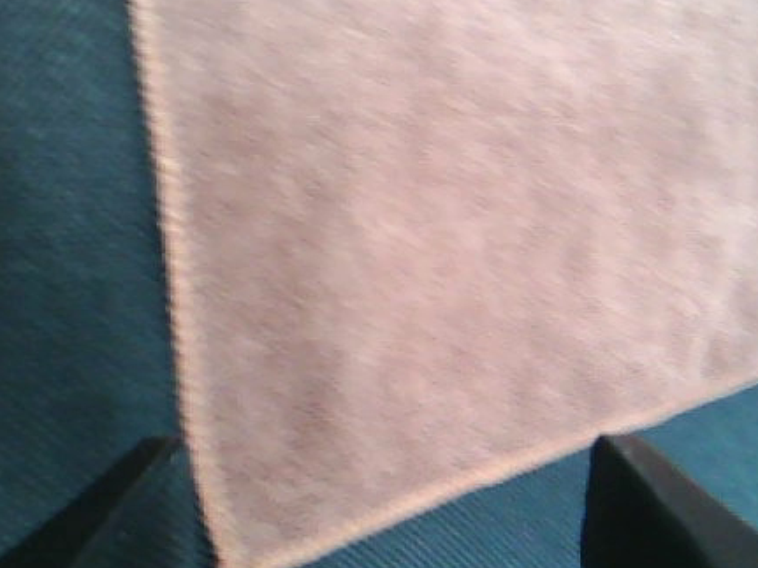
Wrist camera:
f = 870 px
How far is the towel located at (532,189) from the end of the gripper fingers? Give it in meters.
0.117 m.
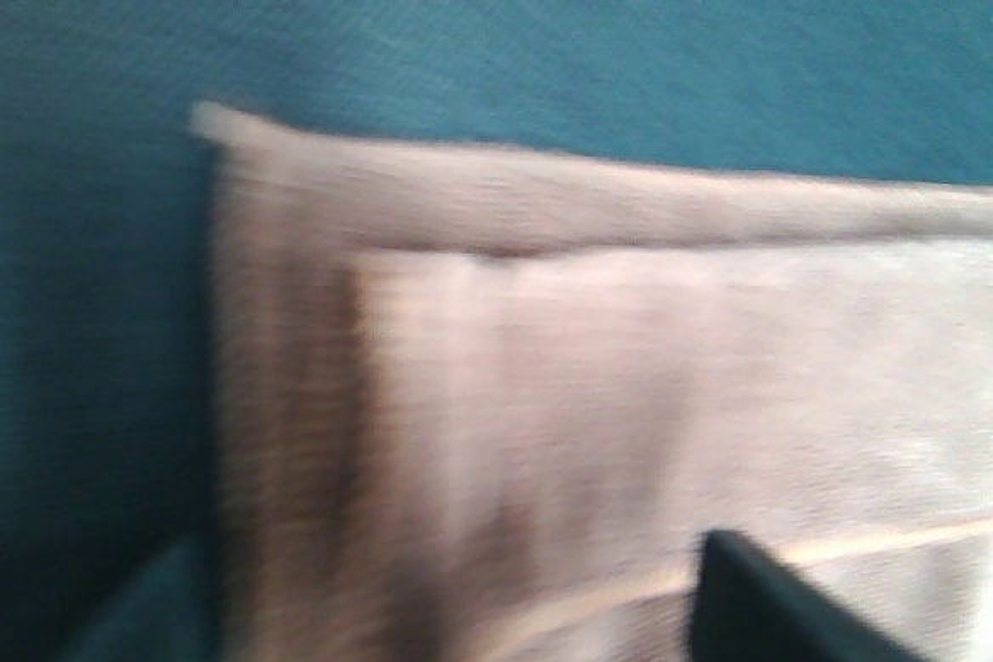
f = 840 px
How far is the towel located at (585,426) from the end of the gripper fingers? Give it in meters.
0.041 m.
